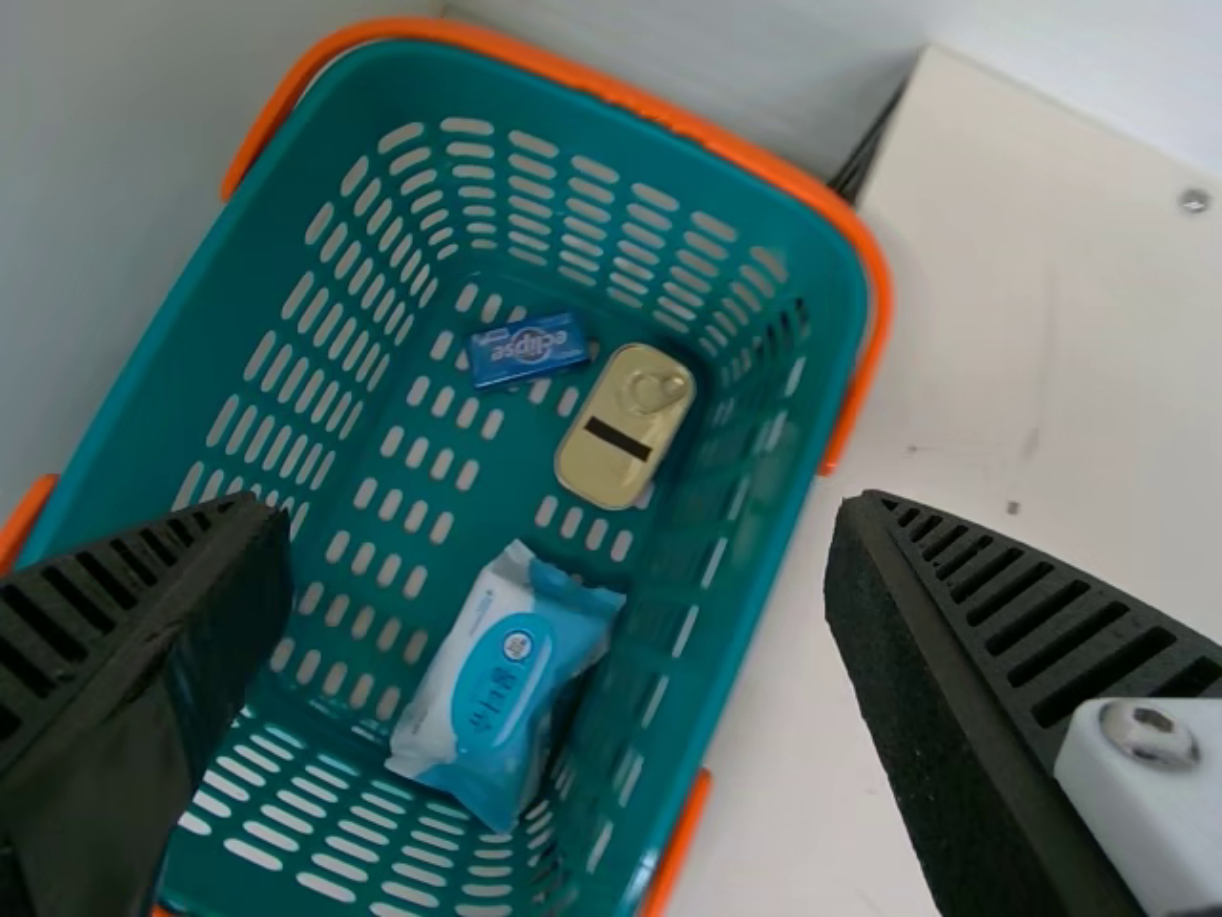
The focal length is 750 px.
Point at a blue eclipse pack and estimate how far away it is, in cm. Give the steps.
Location: (526, 350)
Edge pixels: (470, 362), (585, 337)
Size in pixels = √((585 − 470)² + (362 − 337)²) = 118 px
Physical size ≈ 7.6 cm
Distance = focal length × physical size ÷ size in pixels = 750 × 7.6 ÷ 118 = 48.3 cm
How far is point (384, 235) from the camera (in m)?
0.41
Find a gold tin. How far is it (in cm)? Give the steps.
Location: (629, 426)
Edge pixels: (585, 499), (668, 354)
Size in pixels = √((668 − 585)² + (499 − 354)²) = 167 px
Physical size ≈ 10.3 cm
Distance = focal length × physical size ÷ size in pixels = 750 × 10.3 ÷ 167 = 46.3 cm
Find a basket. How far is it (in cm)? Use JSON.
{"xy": [736, 660], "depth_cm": 28.0}
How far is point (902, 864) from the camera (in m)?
0.33
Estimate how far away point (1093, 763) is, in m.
0.06
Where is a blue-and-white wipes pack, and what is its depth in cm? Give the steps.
Location: (501, 690)
Edge pixels: (446, 792), (565, 572)
Size in pixels = √((565 − 446)² + (792 − 572)²) = 250 px
Physical size ≈ 14.0 cm
Distance = focal length × physical size ÷ size in pixels = 750 × 14.0 ÷ 250 = 42.0 cm
